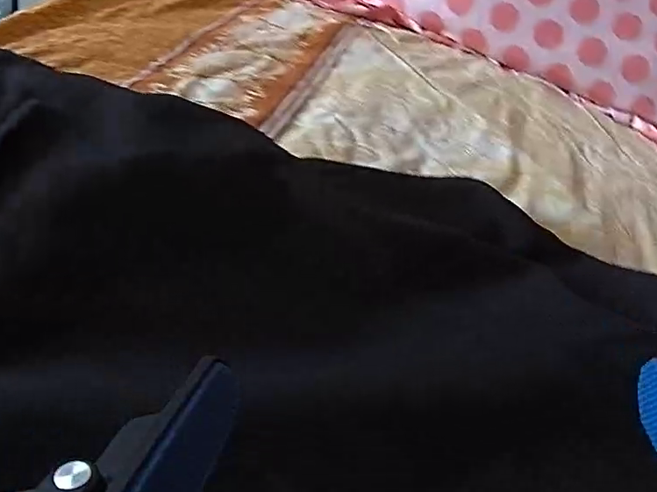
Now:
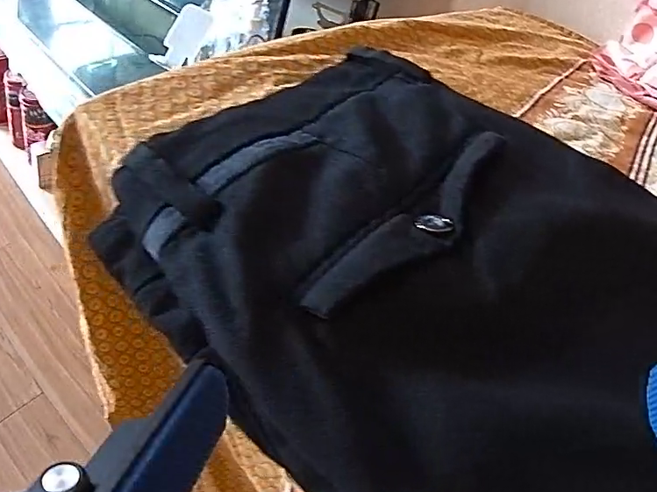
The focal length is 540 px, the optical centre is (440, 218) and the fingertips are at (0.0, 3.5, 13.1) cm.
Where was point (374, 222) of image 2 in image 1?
out of view
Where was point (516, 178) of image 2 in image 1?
[48, 145]
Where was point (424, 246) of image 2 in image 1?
out of view
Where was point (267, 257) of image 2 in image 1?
out of view
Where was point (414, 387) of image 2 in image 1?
out of view
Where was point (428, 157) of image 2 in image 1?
out of view
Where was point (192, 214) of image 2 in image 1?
out of view
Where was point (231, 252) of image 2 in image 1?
out of view
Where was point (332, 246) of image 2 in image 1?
out of view
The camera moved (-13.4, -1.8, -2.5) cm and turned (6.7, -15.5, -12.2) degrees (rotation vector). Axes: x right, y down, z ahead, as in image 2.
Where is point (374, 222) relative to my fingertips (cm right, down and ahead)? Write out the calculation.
Match in image 1: out of view, so can't triangulate
Estimated depth ≈ 19.7 cm
Right of the camera = (x − centre x) × depth / focal length = (374 − 440) × 19.7 / 540 = -2.4 cm
Down from the camera = (y − centre y) × depth / focal length = (222 − 218) × 19.7 / 540 = 0.1 cm
From the fingertips = (right, down, depth) − fingertips = (-2.4, 0.1, 19.7) − (0.0, 3.5, 13.1) = (-2.4, -3.4, 6.6) cm
Between the fingers? no
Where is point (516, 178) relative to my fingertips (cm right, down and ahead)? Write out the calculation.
Match in image 1: (48, 145)
Lens distortion: too large to triangulate
Estimated depth ≈ 23.7 cm
Right of the camera = (x − centre x) × depth / focal length = (516 − 440) × 23.7 / 540 = 3.3 cm
Down from the camera = (y − centre y) × depth / focal length = (178 − 218) × 23.7 / 540 = -1.8 cm
From the fingertips = (right, down, depth) − fingertips = (3.3, -1.8, 23.7) − (0.0, 3.5, 13.1) = (3.3, -5.3, 10.6) cm
Between the fingers? no
